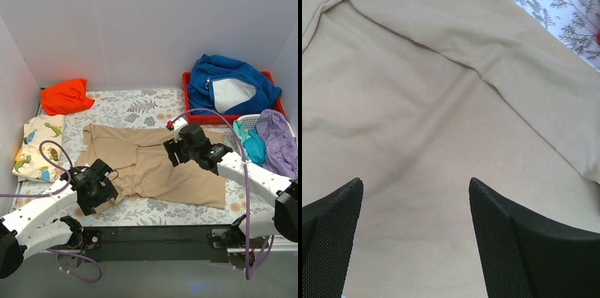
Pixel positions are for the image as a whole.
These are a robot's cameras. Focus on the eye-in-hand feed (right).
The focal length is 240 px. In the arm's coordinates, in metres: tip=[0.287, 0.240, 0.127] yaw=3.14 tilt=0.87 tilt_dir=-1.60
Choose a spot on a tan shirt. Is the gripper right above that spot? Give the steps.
Tan shirt: pixel (417, 93)
Going straight down, the gripper lands at: (413, 168)
Gap right in the image ~ 0.004 m
Gap up in the image ~ 0.080 m
Image right, in the arm's axes = (cos(yaw), sin(yaw)) = (cos(3.14), sin(3.14)) = (-1.000, 0.002)
Image up, in the arm's axes = (-sin(yaw), cos(yaw)) = (-0.002, -1.000)
Move = gap right * image right + gap up * image up = 0.004 * (-1.000, 0.002) + 0.080 * (-0.002, -1.000) = (-0.004, -0.080) m
New position = tip + move = (0.287, 0.240) + (-0.004, -0.080) = (0.283, 0.160) m
Distance to move = sqrt((-0.004)**2 + (-0.080)**2) = 0.080 m
Lined up (within 0.02 m)? 0.080 >= 0.02, so no
